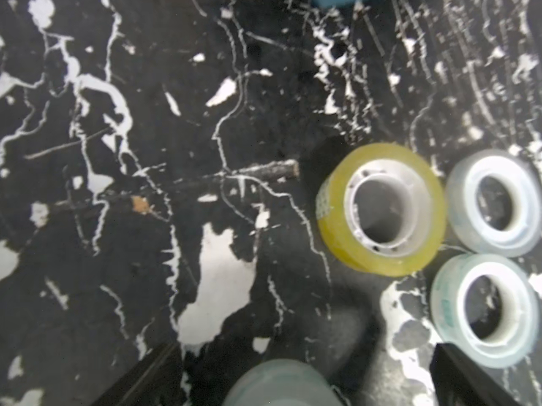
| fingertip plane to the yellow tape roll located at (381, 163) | 1.7 in |
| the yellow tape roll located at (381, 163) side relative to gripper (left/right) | Right |
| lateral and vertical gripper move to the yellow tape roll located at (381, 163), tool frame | 1.1 in to the right, then 2.0 in up |
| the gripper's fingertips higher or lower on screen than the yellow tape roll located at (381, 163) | Lower |
